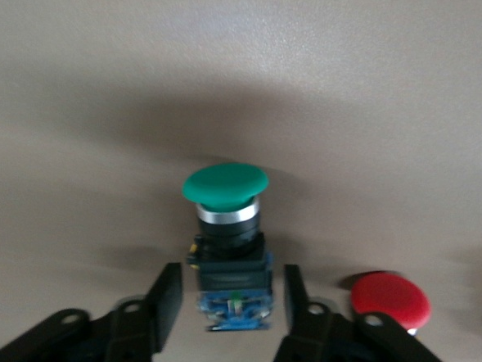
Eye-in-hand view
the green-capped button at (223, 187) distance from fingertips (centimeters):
5.5
